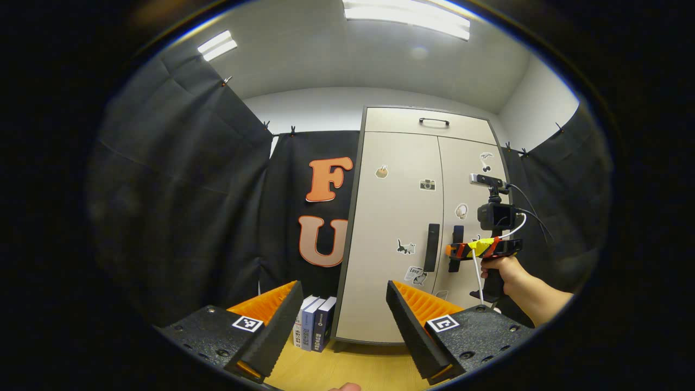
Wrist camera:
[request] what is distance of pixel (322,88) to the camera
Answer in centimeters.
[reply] 191.1cm
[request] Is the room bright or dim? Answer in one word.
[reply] Bright
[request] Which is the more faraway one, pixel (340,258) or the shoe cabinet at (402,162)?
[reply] pixel (340,258)
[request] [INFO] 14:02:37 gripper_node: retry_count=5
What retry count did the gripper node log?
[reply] The gripper node logged a retry count of 5.
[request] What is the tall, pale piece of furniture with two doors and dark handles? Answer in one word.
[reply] Cabinet
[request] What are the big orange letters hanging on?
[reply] The big orange letters are hanging on a black curtain.
